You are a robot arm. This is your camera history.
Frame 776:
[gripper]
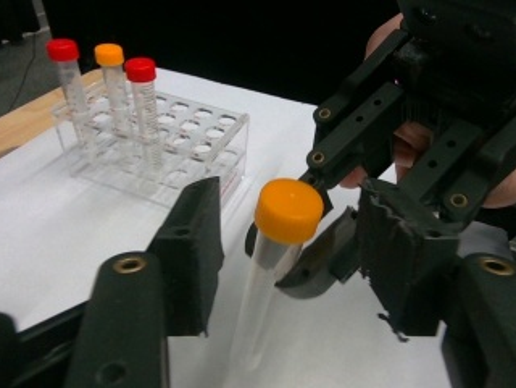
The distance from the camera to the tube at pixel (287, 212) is 10.8 cm.
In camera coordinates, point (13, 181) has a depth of 33.1 cm.
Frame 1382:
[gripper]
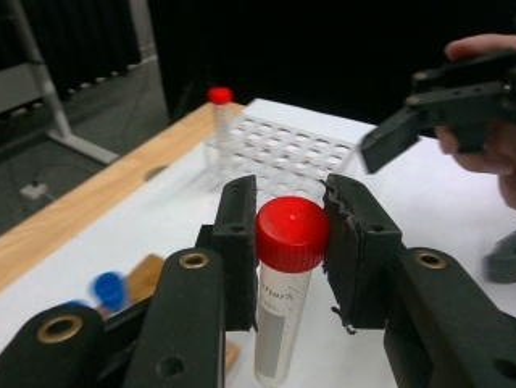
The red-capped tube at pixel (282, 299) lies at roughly 10.7 cm from the camera.
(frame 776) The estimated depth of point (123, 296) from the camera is 6.4 cm.
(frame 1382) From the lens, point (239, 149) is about 38.3 cm away.
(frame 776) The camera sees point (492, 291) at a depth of 6.1 cm.
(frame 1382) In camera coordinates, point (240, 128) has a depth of 41.6 cm.
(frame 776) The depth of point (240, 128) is 32.2 cm.
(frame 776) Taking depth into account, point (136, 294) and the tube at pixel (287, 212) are 5.5 cm apart.
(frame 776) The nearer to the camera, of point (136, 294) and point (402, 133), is point (136, 294).
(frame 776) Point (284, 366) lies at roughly 22.6 cm from the camera.
